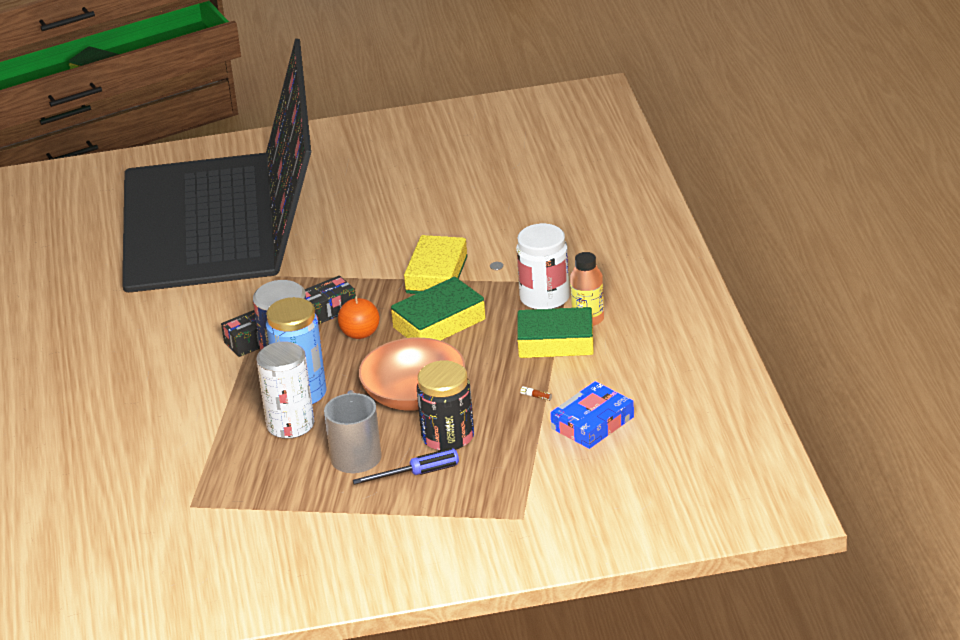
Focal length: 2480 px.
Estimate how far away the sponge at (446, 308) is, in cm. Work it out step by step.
Actual size ~ 12.7 cm
Endpoints: (398, 331), (478, 294)
Size in the image = sqrt((478 - 398)**2 + (331 - 294)**2) = 88 px
Distance = focal length * actual size / size in the image = 2480 * 12.7 / 88 = 357.9 cm
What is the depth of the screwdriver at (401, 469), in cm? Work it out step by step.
Actual size ~ 14.4 cm
Endpoints: (353, 482), (457, 455)
Size in the image = sqrt((457 - 353)**2 + (482 - 455)**2) = 107 px
Distance = focal length * actual size / size in the image = 2480 * 14.4 / 107 = 333.8 cm
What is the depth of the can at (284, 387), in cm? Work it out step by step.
Actual size ~ 13.2 cm
Endpoints: (278, 342), (292, 437)
Size in the image = sqrt((292 - 278)**2 + (437 - 342)**2) = 96 px
Distance = focal length * actual size / size in the image = 2480 * 13.2 / 96 = 341.0 cm
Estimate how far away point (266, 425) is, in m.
3.400
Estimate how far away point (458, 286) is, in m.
3.591
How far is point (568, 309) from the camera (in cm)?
352.9
